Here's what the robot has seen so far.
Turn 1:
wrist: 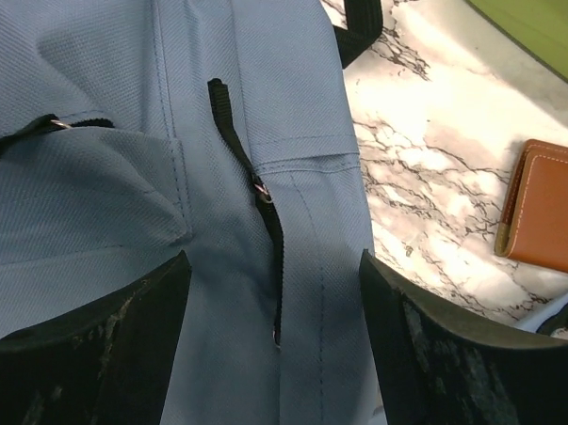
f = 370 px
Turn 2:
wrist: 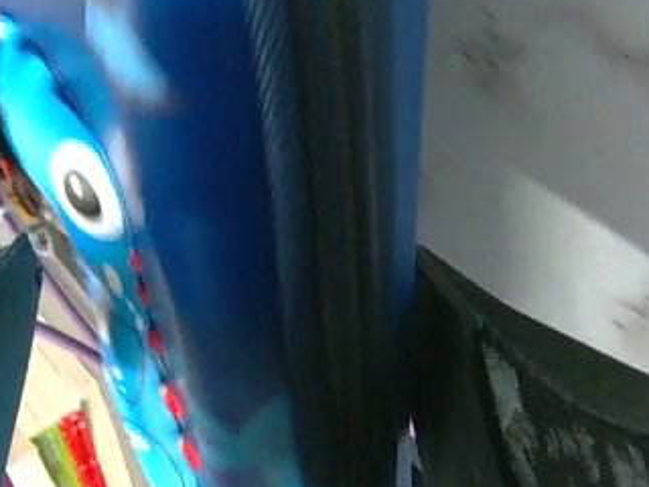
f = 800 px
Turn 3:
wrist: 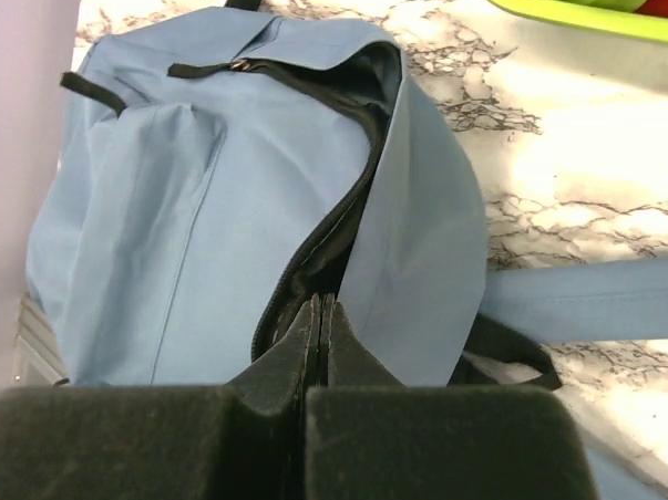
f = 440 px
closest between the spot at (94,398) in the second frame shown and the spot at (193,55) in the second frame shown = the spot at (193,55) in the second frame shown
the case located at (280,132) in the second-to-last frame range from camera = 0.090 meters
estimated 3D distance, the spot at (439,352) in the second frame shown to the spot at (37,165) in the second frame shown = 0.066 meters
